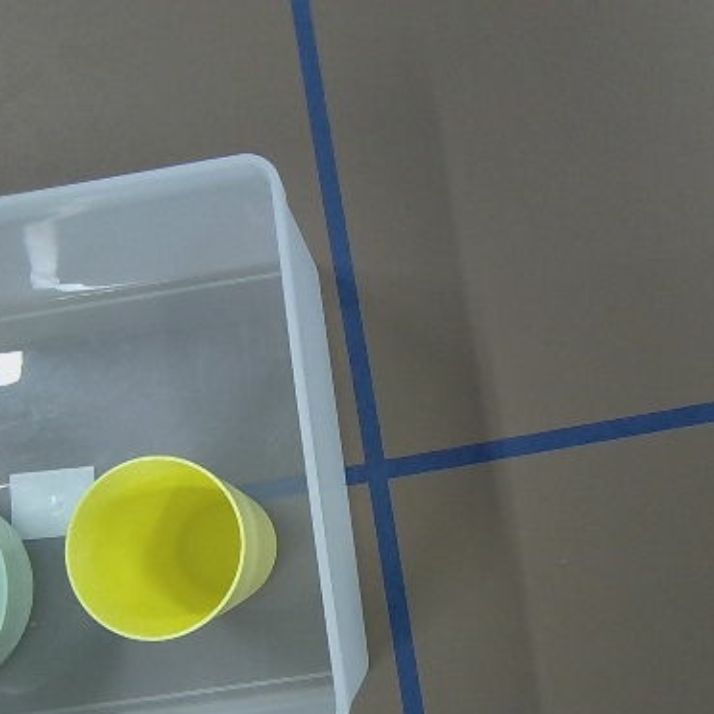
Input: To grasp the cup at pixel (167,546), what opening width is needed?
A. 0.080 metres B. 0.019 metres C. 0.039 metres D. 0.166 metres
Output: A
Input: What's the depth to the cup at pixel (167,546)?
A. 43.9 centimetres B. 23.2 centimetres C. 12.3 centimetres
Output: A
